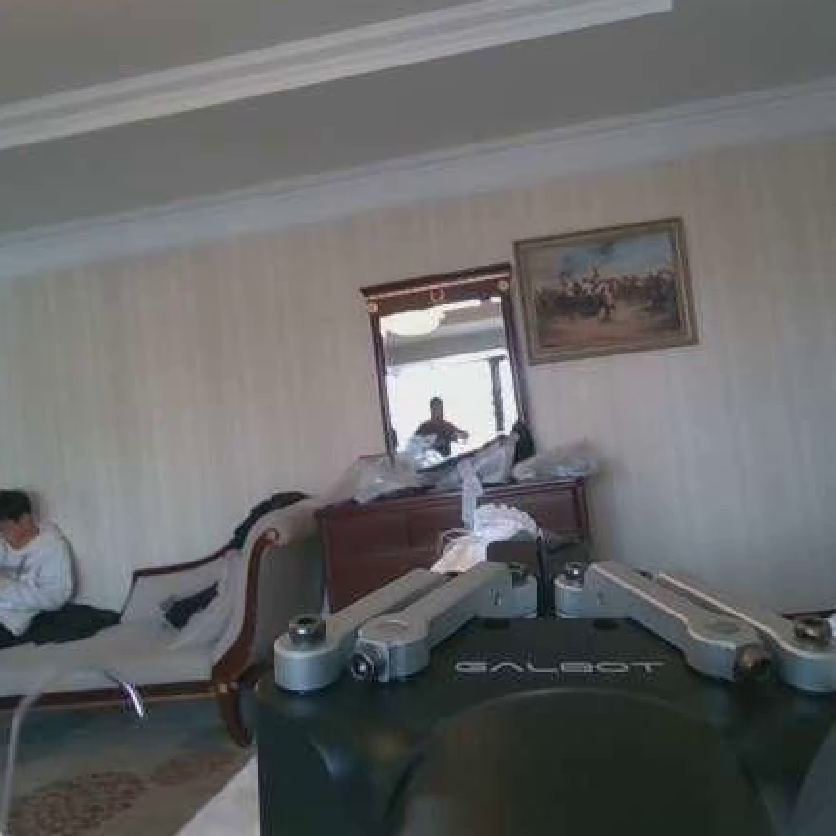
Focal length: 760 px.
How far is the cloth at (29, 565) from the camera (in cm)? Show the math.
Actual size ≈ 59.1 cm
Edge pixels: (13, 632), (40, 523)
Apparent size = √((40 − 13)² + (632 − 523)²) = 112 px
Distance from the camera = focal length × actual size / apparent size = 760 × 59.1 / 112 = 401.0 cm
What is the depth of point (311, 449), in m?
3.82
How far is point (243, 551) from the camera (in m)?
3.07
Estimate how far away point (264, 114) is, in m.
3.05
